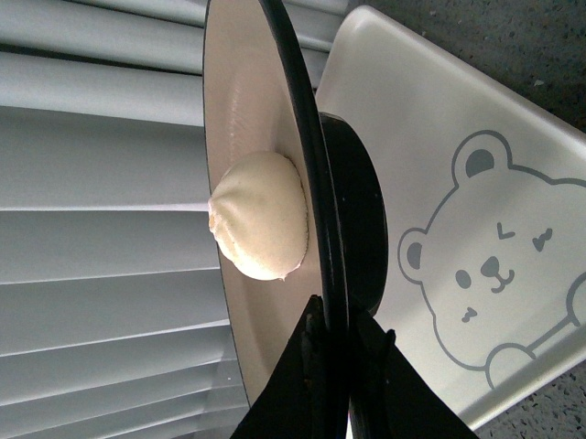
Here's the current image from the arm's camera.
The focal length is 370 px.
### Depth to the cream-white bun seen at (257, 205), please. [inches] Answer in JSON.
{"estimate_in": 5.6}

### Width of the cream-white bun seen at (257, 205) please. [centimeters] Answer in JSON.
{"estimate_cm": 4.1}

